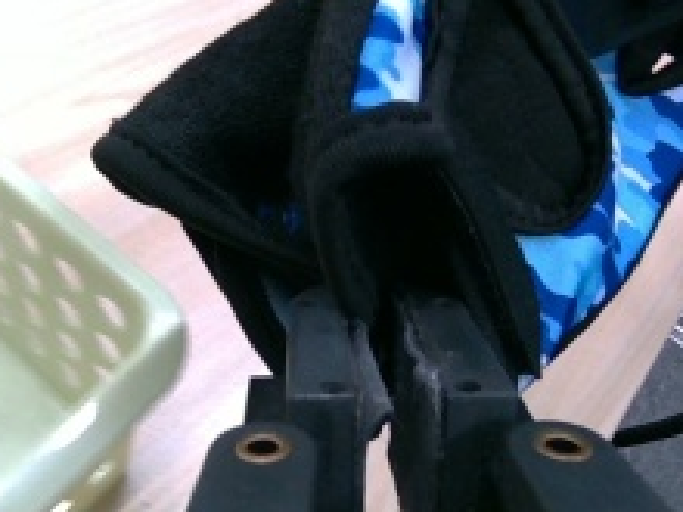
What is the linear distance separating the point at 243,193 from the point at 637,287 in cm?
27.6

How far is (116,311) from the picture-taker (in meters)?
0.16

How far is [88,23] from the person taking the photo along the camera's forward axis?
335 millimetres

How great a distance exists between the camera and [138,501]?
199mm

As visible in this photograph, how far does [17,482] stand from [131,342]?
0.154 feet

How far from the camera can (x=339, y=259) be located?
0.10 meters

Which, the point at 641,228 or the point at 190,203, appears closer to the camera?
the point at 190,203

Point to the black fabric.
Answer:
(389, 249)

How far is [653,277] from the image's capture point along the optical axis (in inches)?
13.22

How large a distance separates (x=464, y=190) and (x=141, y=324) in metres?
0.09

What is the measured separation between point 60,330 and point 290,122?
0.369 ft

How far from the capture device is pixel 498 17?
12.6 cm

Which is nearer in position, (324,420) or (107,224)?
(324,420)

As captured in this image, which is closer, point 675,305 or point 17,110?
point 17,110

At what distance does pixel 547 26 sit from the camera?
124 millimetres

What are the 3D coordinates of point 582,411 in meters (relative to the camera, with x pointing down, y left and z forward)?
(0.062, -0.096, 0.270)

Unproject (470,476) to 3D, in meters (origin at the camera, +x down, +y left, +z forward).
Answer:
(0.022, -0.013, 0.067)

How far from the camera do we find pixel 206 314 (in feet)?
0.82
